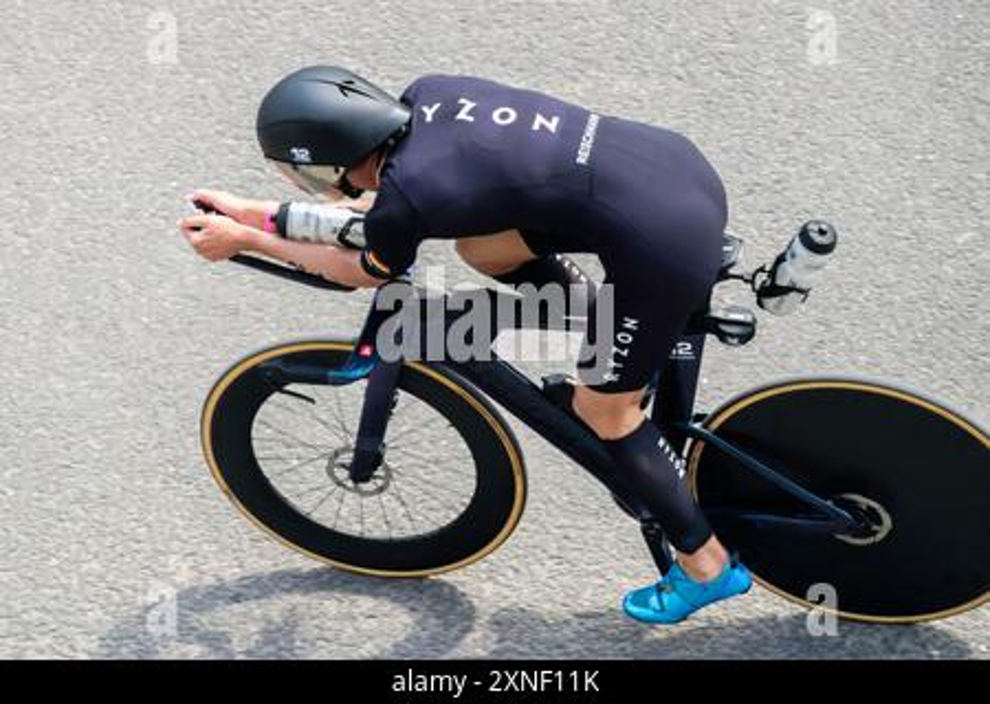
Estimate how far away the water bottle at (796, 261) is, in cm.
783.6
